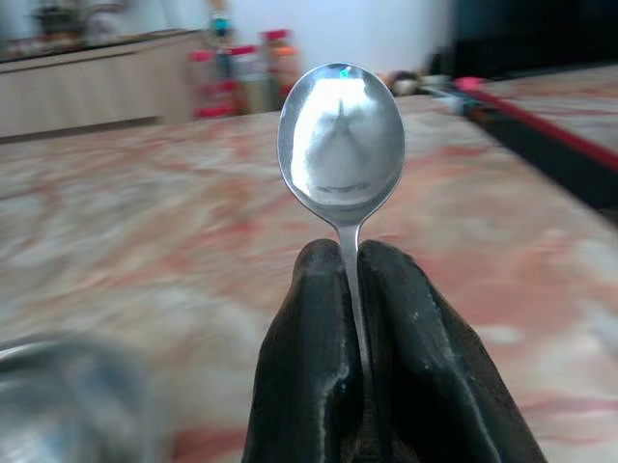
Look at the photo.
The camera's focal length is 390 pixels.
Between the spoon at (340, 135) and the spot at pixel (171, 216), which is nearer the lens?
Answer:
It looks like the spoon at (340, 135) is nearer.
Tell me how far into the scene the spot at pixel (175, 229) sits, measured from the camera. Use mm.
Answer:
About 417mm.
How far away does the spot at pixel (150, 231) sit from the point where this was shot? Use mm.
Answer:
418mm or so.
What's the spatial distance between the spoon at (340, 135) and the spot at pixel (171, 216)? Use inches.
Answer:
Estimated: 14.1in.
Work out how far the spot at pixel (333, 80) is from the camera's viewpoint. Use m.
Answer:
Around 0.131m.
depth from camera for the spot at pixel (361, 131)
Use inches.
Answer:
Depth: 4.9in.
